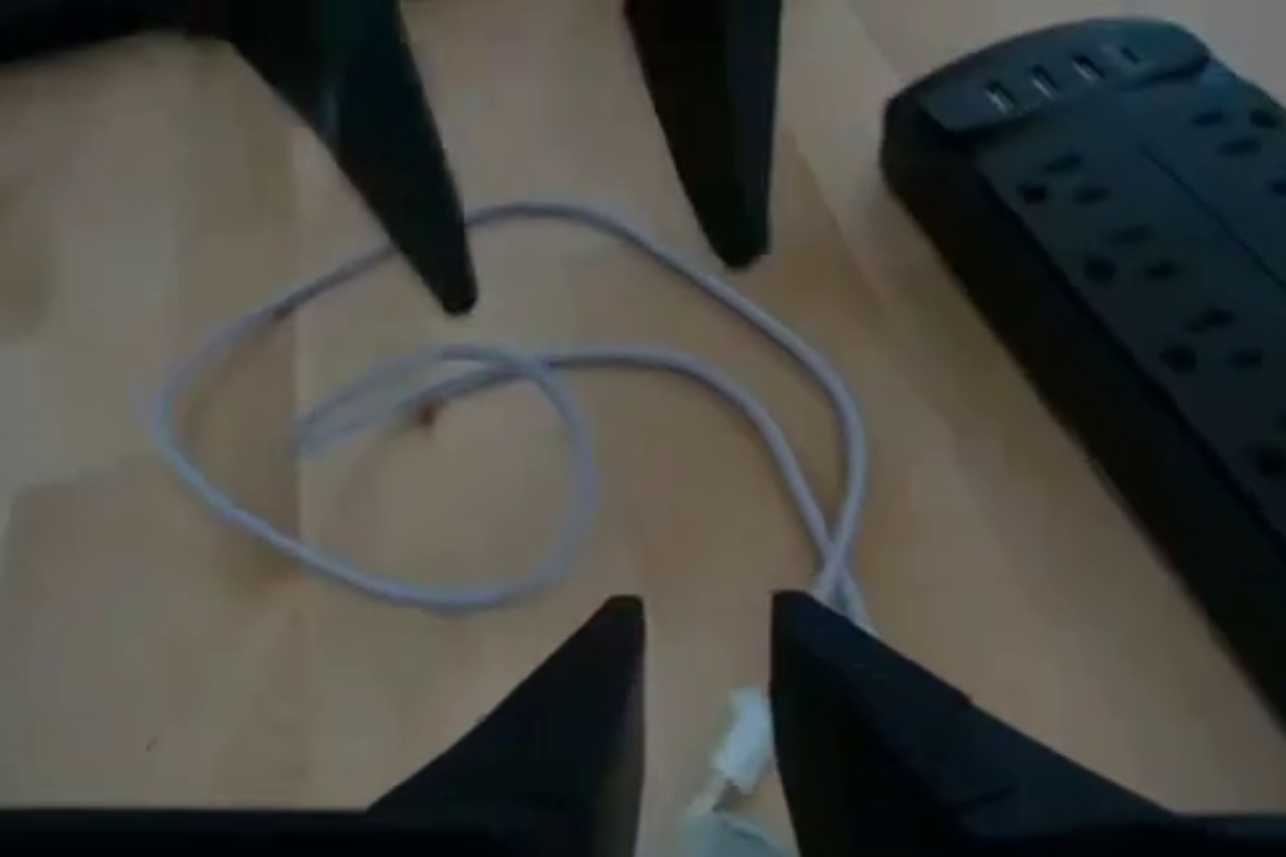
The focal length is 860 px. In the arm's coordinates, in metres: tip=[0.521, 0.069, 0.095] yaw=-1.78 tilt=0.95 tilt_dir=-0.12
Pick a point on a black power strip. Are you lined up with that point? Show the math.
Black power strip: pixel (1215, 290)
Going straight down, the gripper lands at: (721, 802)
Gap right in the image ≈ 0.125 m
Gap up in the image ≈ 0.105 m
Image right, in the arm's axes = (cos(yaw), sin(yaw)) = (cos(-1.78), sin(-1.78)) = (-0.208, -0.978)
Image up, in the arm's axes = (-sin(yaw), cos(yaw)) = (0.978, -0.208)
Move = gap right · image right + gap up · image up = 0.125 · (-0.208, -0.978) + 0.105 · (0.978, -0.208) = (0.077, -0.144) m
New position = tip + move = (0.521, 0.069) + (0.077, -0.144) = (0.598, -0.075) m
Distance to move = √(0.077² + (-0.144)²) = 0.163 m
Lined up (within 0.02 m)? 0.163 ≥ 0.02, so no
